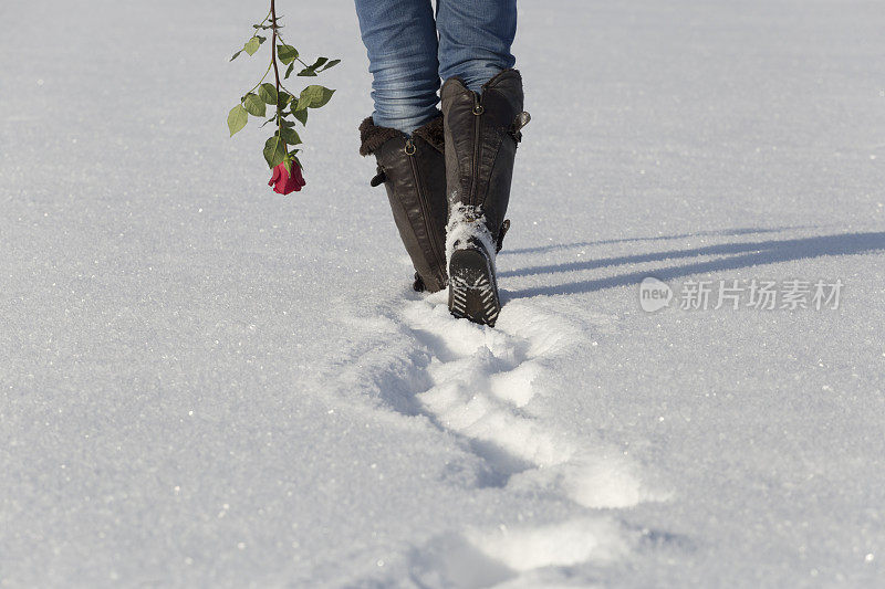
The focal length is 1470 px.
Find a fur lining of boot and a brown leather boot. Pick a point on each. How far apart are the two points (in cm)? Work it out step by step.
Fur lining of boot: pixel (386, 133), depth ≈ 237.2 cm
Brown leather boot: pixel (478, 187), depth ≈ 230.7 cm
Offset across the image ≈ 17.3 cm
Depth offset = 237.2 - 230.7 = 6.5 cm
Total distance = sqrt(offset across the image^2 + depth offset^2) = sqrt(17.3^2 + 6.5^2) = 18.5 cm
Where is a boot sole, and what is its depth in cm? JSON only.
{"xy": [472, 287], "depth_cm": 226.3}
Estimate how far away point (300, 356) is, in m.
2.141
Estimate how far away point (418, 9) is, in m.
2.331
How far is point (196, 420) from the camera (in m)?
1.940
